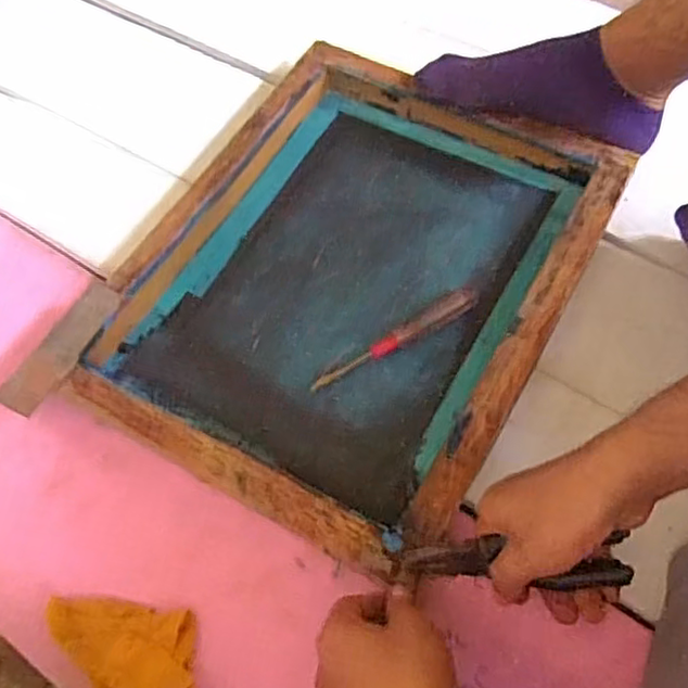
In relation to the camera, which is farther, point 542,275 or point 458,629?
point 542,275

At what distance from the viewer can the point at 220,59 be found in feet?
2.597

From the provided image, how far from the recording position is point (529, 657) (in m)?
0.502

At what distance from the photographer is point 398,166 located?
27.69 inches

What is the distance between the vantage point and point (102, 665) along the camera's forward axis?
0.489 m

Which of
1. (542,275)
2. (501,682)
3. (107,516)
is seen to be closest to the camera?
(501,682)

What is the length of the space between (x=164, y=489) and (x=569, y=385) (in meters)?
0.336

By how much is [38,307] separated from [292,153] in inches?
11.23

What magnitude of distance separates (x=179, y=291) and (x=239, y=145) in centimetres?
15.5

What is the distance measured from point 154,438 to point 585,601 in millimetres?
336

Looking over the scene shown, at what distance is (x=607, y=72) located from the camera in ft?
2.110

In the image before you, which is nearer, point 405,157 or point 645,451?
point 645,451

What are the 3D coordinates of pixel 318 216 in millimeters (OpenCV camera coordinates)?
(-25, -125, 691)

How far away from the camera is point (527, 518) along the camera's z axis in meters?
0.430

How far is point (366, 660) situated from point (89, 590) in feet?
0.786

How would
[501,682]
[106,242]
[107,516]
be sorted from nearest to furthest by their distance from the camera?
[501,682], [107,516], [106,242]

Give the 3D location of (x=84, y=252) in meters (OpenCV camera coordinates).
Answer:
(-0.249, -0.088, 0.677)

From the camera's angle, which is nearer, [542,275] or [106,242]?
[542,275]

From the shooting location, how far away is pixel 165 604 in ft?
1.677

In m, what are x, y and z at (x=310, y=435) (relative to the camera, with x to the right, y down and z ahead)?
(-0.027, 0.075, 0.578)

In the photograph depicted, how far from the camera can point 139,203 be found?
70.4 centimetres

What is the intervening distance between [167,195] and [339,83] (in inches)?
8.27

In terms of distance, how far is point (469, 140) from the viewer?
2.307ft
